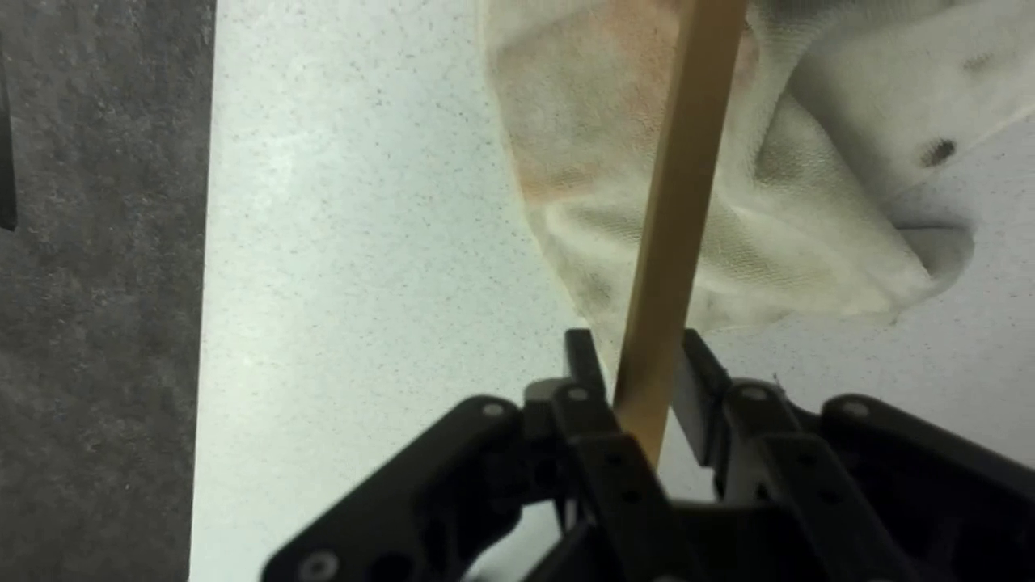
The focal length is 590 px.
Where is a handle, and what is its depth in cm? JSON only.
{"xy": [679, 185], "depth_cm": 14.8}
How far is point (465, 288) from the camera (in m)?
0.35
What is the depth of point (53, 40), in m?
1.12
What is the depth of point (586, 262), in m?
0.33
